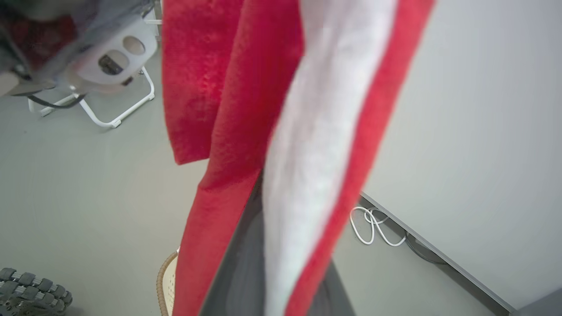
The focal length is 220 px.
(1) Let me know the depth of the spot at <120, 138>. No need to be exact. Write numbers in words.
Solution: One hundred three centimetres
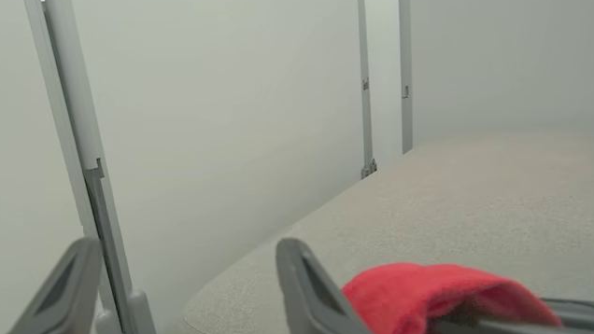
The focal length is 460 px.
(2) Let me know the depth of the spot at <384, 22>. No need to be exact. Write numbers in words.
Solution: One hundred thirty-nine centimetres
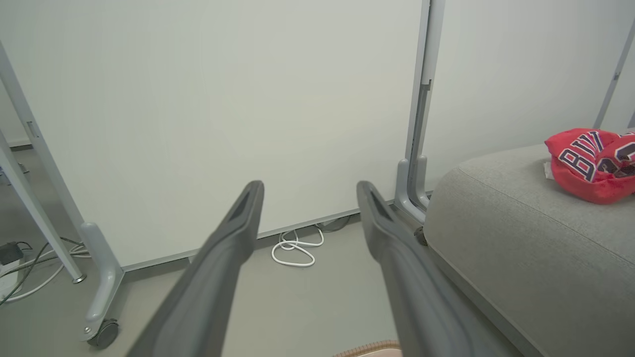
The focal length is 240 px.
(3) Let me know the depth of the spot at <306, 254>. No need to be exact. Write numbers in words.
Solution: Eighty-one centimetres
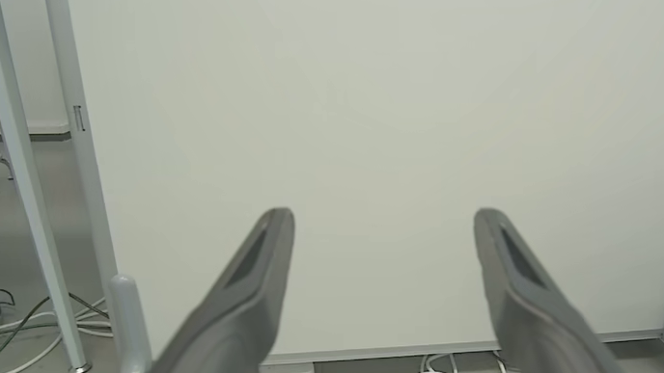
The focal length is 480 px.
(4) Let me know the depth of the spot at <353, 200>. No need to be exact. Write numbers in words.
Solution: Seventy-four centimetres
